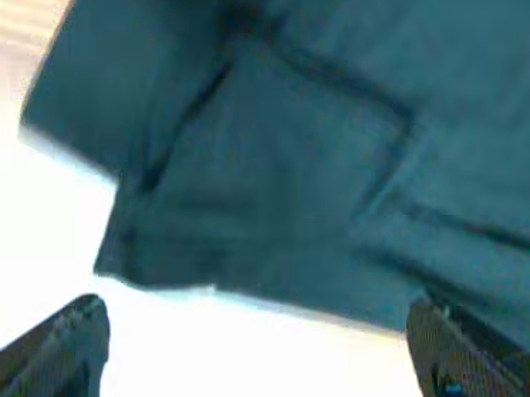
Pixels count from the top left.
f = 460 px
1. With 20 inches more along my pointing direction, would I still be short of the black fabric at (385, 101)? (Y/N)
N
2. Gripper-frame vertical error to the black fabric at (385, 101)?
1.5 inches down
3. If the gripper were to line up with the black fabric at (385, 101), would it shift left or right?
right
